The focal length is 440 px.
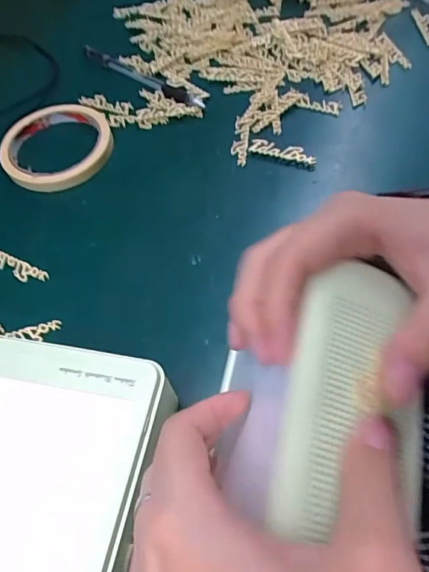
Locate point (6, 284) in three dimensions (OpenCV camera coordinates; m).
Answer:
(-0.153, -0.001, 0.330)

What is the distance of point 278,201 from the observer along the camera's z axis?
0.344 m

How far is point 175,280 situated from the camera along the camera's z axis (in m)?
0.317

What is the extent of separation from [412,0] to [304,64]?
14.0cm

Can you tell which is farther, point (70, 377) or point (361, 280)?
point (70, 377)

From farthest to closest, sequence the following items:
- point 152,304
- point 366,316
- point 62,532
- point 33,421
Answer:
1. point 152,304
2. point 33,421
3. point 62,532
4. point 366,316

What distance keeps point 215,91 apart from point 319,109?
0.098 meters

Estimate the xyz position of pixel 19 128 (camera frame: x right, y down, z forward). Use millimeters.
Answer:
(-173, -141, 402)

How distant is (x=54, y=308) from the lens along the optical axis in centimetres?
31.3

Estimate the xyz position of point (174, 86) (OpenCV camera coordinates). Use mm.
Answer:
(-37, -187, 416)

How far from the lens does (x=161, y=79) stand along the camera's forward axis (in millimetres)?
419

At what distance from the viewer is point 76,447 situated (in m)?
0.218

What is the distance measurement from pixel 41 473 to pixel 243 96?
1.123 ft

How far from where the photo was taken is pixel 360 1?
44.7cm

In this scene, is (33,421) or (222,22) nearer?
(33,421)

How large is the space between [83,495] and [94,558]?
1.09 inches

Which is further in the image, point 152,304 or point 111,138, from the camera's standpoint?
point 111,138

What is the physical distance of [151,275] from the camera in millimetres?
321

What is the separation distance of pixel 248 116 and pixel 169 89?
8.4 cm

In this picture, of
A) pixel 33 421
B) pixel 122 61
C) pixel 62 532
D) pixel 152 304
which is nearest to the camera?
pixel 62 532

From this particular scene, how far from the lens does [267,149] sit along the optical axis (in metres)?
0.360

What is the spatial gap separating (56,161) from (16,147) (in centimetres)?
3.8

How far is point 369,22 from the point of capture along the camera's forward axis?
0.434 metres
